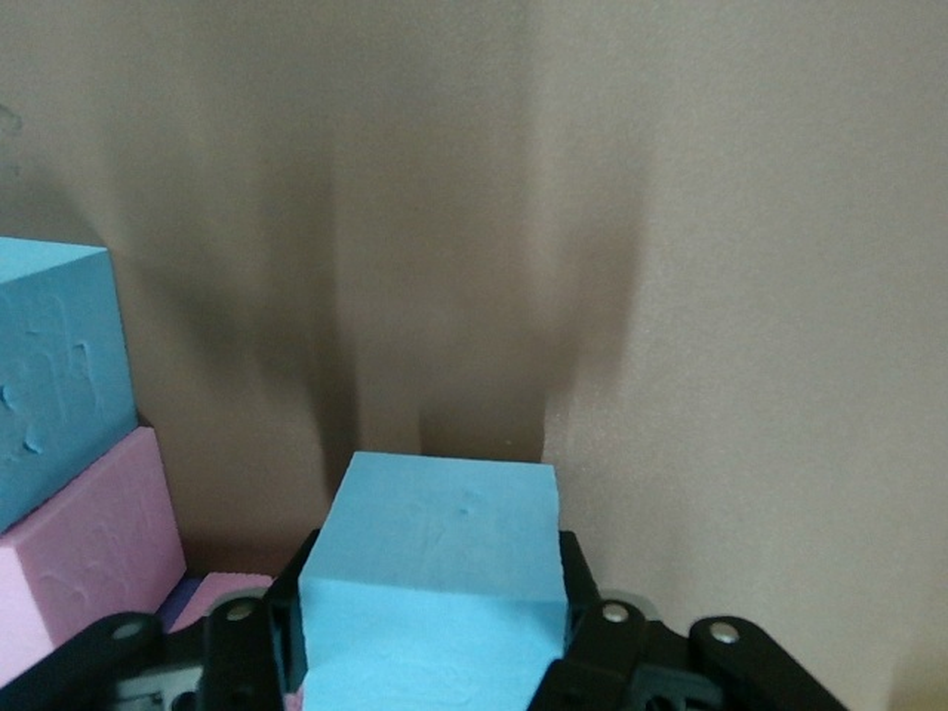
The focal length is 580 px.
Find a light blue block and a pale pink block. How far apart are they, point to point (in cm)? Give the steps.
Light blue block: at (67, 406), depth ≈ 15.8 cm
Pale pink block: at (97, 554), depth ≈ 16.8 cm
Gap in the image plane ≈ 4.5 cm
Depth gap = 16.8 - 15.8 = 1.0 cm
Straight-line distance = √(gap in the image plane² + depth gap²) = √(4.5² + 1.0²) = 4.6 cm
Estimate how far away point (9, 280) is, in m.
0.138
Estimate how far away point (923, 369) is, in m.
0.168
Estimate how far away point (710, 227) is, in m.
0.156
